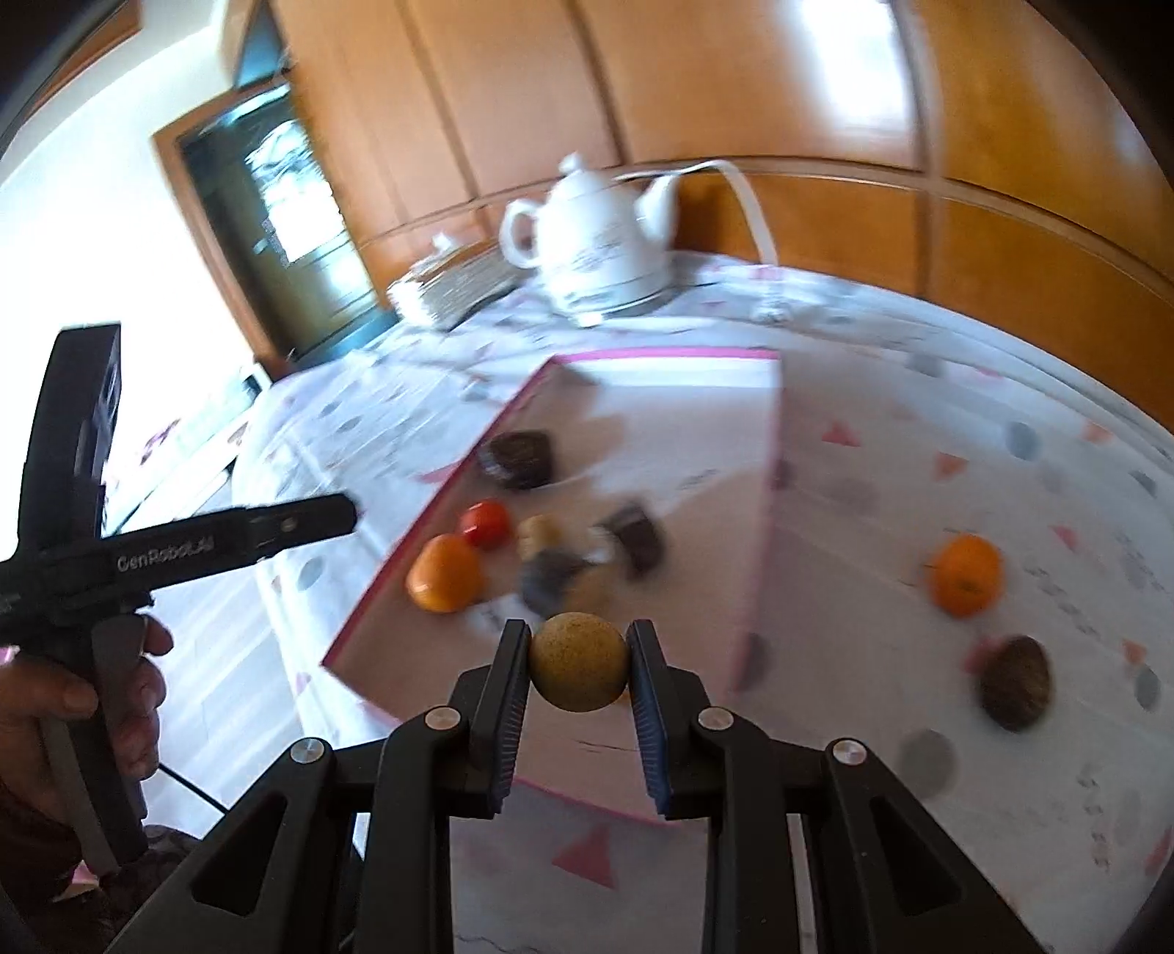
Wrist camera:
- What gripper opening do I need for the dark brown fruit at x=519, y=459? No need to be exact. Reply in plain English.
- The dark brown fruit at x=519, y=459 has a width of 5 centimetres.
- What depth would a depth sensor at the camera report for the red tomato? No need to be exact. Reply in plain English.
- The depth of the red tomato is 25 centimetres.
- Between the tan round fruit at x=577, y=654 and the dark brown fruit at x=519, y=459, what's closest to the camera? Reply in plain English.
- Of the tan round fruit at x=577, y=654 and the dark brown fruit at x=519, y=459, the one in front from the camera's view is the tan round fruit.
